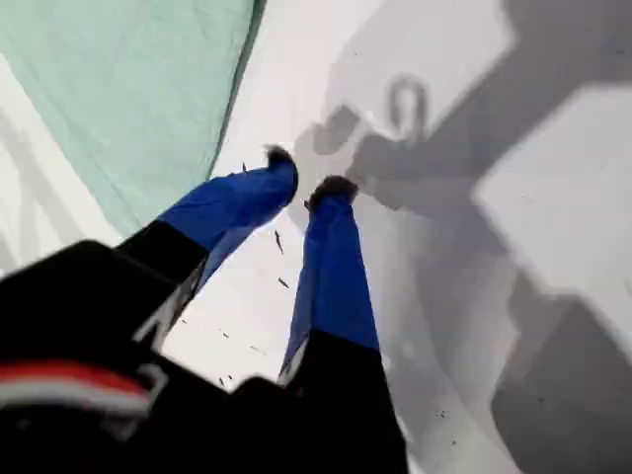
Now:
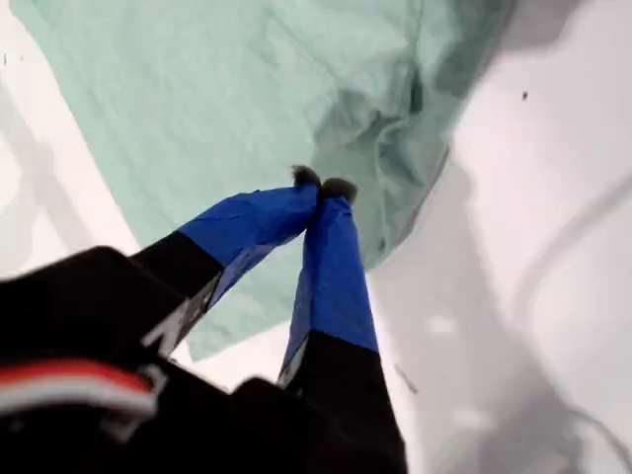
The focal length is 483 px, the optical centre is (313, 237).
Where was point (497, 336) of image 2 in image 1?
[363, 135]
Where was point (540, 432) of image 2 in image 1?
[460, 246]
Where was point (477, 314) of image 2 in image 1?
[334, 118]
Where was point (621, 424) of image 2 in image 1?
[548, 175]
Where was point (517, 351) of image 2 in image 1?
[390, 141]
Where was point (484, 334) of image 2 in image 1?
[351, 141]
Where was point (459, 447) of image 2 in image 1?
[391, 321]
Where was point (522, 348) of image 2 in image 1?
[393, 133]
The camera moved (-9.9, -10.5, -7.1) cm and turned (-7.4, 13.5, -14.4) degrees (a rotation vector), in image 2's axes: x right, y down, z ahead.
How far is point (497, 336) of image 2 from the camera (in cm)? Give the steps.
Match in image 1: (363, 135)
Lens distortion: small
Without the rotation = (363, 135) rotated by (7.4, -13.5, 14.4) degrees = (282, 70)
Shift in y = 70 − 336 = -266 px
Pixels from centre = 70 − 237 = -167 px
Depth = (focal length × move down − pixels from centre × move ahead) / shift = (483 × (-10.5) − (-167) × (-7.1)) / (-266) = (-5071.5 − 1185.7) / (-266) = -6257.2 / (-266) = 23.5 cm
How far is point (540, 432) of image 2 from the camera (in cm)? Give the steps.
Match in image 1: (460, 246)
Lens distortion: small
Without the rotation = (460, 246) rotated by (7.4, -13.5, 14.4) degrees = (344, 206)
Shift in y = 206 − 432 = -226 px
Pixels from centre = 206 − 237 = -31 px
Depth = (focal length × move down − pixels from centre × move ahead) / shift = (483 × (-10.5) − (-31) × (-7.1)) / (-226) = (-5071.5 − 220.1) / (-226) = -5291.6 / (-226) = 23.4 cm
